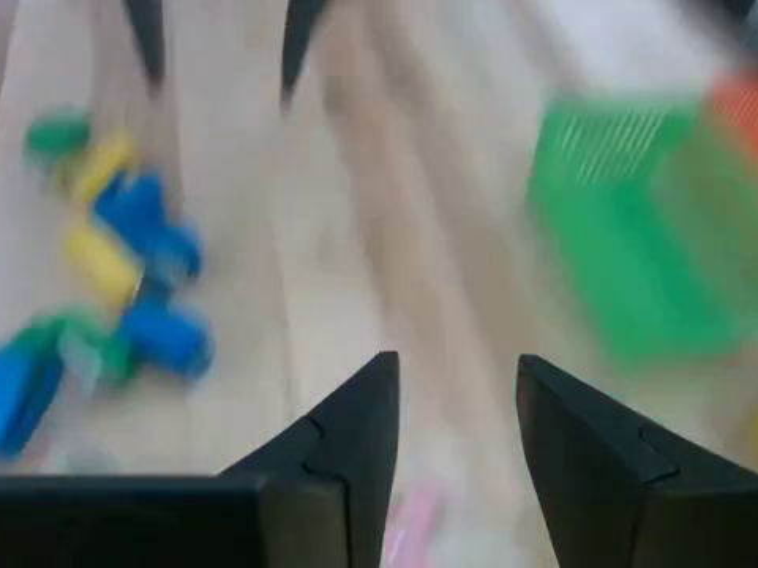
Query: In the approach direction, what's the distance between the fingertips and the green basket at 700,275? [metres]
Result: About 0.20 m.
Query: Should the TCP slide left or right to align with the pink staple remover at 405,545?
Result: Left.
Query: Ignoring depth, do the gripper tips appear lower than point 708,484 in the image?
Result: No.
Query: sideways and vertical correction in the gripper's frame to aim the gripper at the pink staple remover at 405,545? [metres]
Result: 0.01 m to the left and 0.11 m down.
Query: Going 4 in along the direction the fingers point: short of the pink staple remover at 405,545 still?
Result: No.
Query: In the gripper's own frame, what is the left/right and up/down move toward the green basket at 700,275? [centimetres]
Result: 16 cm to the right and 5 cm down.
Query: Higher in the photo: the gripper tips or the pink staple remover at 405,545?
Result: The gripper tips.
